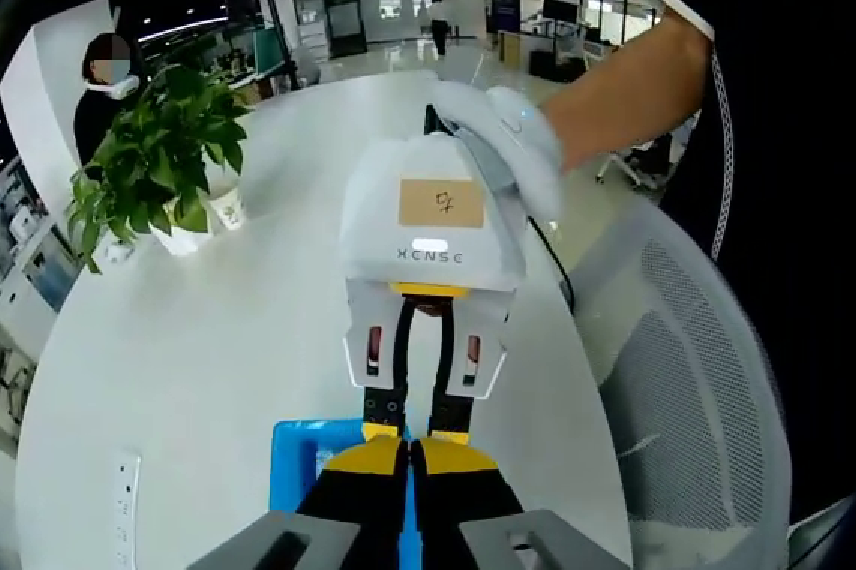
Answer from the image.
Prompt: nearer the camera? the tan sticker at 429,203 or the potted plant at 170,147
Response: tan sticker

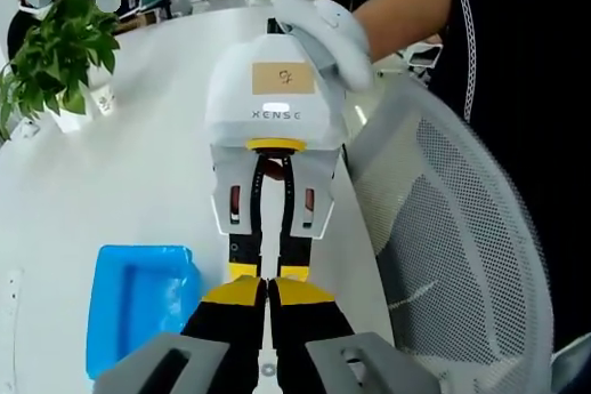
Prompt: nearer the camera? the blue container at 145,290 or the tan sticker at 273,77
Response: tan sticker

